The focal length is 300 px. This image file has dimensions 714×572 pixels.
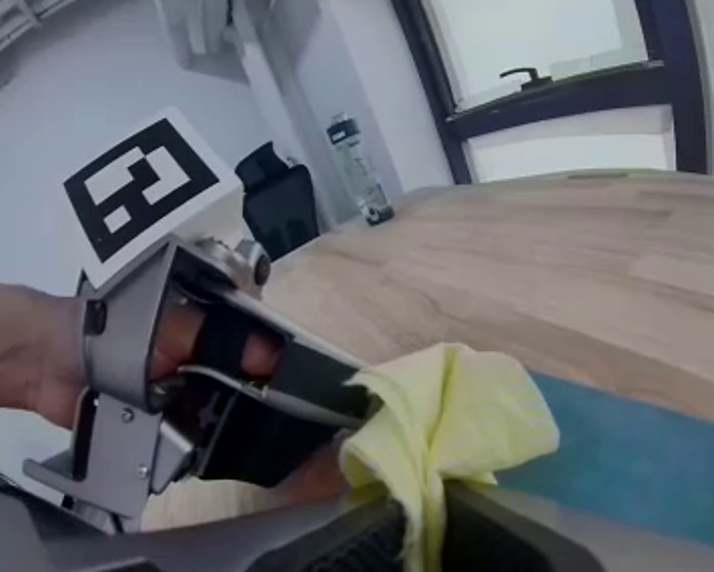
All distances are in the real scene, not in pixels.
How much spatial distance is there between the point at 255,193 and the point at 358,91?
2.593ft

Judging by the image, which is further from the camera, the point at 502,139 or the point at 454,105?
the point at 454,105

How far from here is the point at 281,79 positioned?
1635 mm

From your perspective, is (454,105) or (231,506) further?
(454,105)

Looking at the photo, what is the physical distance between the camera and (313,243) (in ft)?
2.88

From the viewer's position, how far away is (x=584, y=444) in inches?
3.34

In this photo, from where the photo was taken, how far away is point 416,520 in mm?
74

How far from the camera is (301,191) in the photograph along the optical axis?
5.018ft

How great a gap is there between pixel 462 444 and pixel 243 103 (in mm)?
2366

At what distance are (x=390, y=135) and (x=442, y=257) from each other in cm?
96.7

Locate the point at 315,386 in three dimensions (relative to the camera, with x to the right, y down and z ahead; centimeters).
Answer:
(-1.7, 3.8, 11.4)

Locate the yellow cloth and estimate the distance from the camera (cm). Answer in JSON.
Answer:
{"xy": [448, 412], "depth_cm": 9.6}

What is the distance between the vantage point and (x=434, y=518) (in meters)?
0.08

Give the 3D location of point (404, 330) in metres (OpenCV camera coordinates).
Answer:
(0.039, 0.037, 0.249)

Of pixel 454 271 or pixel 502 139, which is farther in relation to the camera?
pixel 502 139

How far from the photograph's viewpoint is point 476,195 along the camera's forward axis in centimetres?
59.4

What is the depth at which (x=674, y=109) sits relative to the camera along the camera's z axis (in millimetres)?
396

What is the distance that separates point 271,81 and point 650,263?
1913 millimetres
